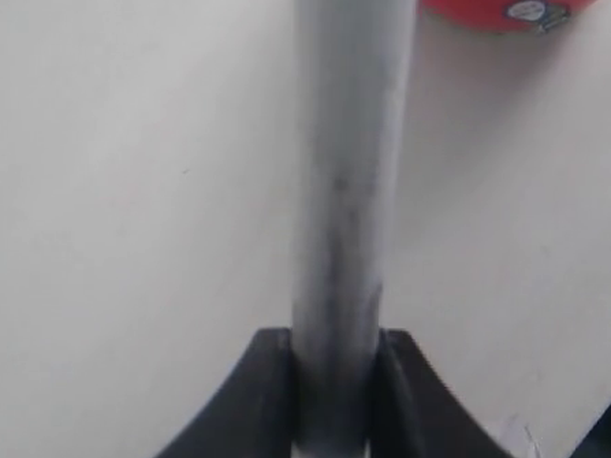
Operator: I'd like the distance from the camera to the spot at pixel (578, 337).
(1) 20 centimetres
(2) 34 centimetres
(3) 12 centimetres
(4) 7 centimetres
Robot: 2
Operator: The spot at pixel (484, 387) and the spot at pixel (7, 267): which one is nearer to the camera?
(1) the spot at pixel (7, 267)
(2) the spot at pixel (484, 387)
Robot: 2
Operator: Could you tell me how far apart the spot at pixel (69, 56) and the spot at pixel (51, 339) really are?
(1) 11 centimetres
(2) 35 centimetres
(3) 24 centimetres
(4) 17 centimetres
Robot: 4
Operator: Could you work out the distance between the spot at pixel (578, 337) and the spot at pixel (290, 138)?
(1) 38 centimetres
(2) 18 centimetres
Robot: 2
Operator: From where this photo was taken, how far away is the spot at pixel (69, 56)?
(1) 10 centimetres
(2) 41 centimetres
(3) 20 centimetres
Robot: 2
